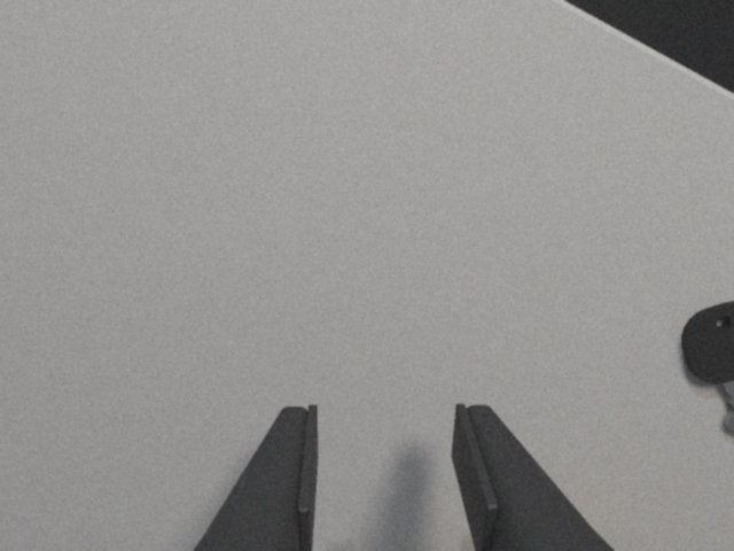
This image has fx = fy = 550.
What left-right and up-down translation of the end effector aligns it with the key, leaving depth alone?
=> Right by 96 millimetres; up by 7 millimetres
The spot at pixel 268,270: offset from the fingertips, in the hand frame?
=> Left by 31 millimetres; up by 29 millimetres; forward by 34 millimetres
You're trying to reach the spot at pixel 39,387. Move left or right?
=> Left
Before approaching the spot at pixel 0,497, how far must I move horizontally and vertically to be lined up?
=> Left by 116 millimetres; down by 40 millimetres
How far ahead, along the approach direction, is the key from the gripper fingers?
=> 24 millimetres
